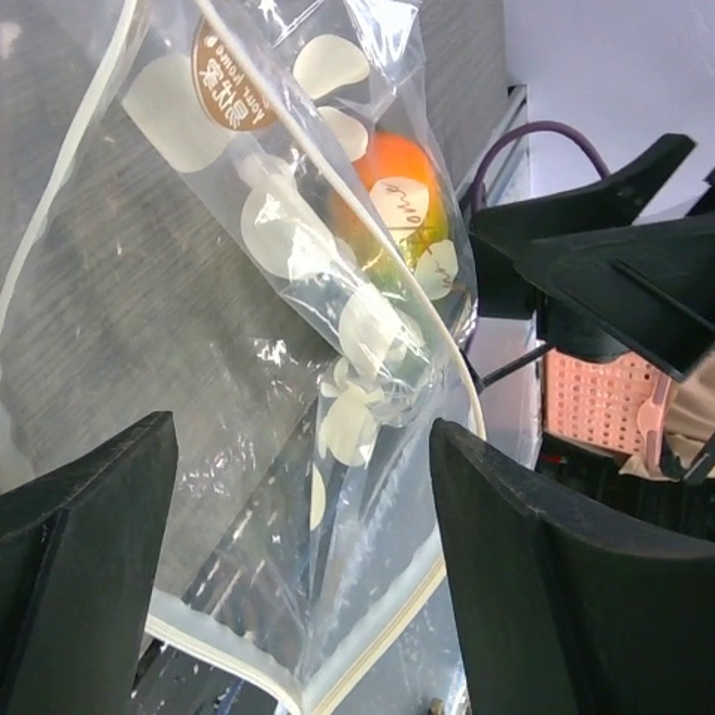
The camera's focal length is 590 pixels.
Give me the side offset to the bag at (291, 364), measured from the fingertips. Measure in cm. Left by 0.7 cm.
The bag: how far in front of the fingers, along the direction the hand points? Measure in cm. 9.5 cm.
